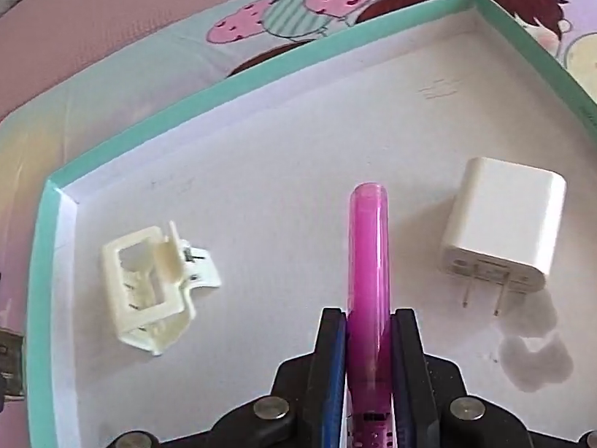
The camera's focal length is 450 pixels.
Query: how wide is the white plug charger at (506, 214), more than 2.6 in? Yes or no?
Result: No.
